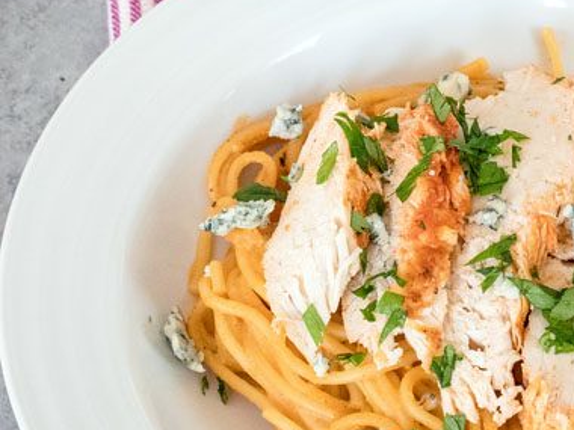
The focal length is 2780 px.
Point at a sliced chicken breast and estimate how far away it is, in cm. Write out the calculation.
Pixel: (517, 221)
Edges: (467, 415), (555, 82)
Span in pixels = √((555 - 467)² + (415 - 82)²) = 344 px
Real span ≈ 9.5 cm
Depth = focal length × real span / span in pixels = 2780 × 9.5 / 344 = 76.8 cm
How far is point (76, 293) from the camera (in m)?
0.760
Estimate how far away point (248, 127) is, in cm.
82.1
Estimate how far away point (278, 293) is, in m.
0.765
